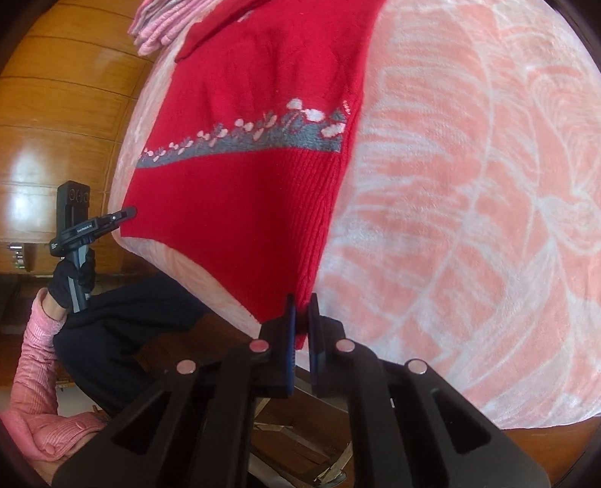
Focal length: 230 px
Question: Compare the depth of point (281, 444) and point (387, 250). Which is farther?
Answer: point (281, 444)

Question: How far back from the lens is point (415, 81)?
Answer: 10.6cm

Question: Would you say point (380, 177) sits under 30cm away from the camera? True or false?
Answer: true

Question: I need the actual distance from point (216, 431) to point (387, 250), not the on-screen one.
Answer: 11.1cm

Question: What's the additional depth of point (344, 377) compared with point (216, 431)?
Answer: 2.7cm

